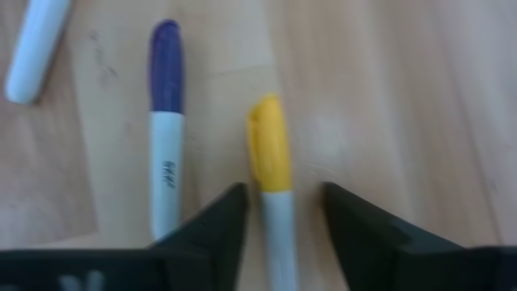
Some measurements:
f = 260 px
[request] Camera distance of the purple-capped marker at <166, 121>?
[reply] roughly 85 millimetres
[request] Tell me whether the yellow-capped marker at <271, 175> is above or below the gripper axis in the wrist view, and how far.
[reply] 16 millimetres up
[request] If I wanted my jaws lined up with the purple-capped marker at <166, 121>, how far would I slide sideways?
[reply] 41 millimetres left
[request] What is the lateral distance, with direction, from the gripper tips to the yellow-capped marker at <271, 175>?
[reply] 7 millimetres left
